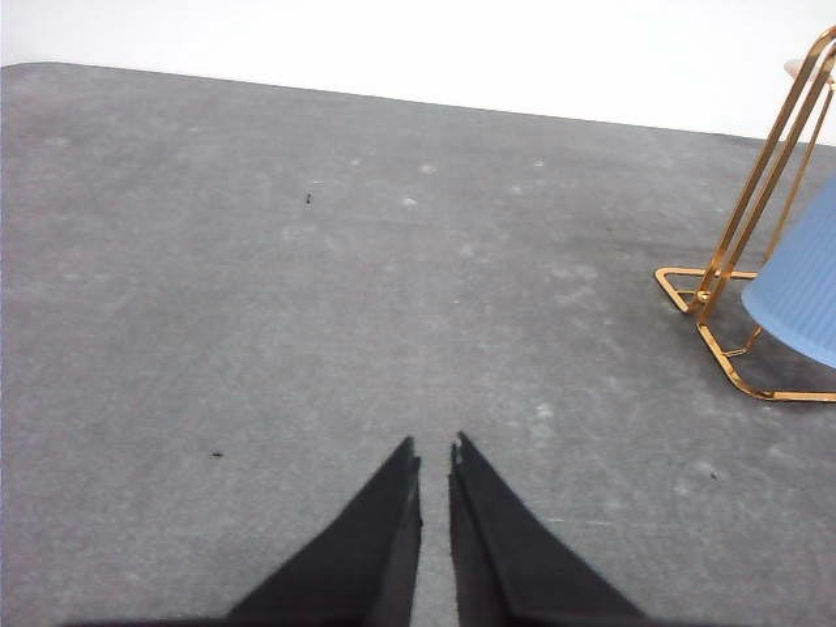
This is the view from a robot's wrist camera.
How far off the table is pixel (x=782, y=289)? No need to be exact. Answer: 6 centimetres.
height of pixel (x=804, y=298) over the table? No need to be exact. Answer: 7 centimetres.
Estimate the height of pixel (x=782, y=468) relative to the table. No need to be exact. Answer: 0 centimetres.
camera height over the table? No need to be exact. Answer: 20 centimetres.
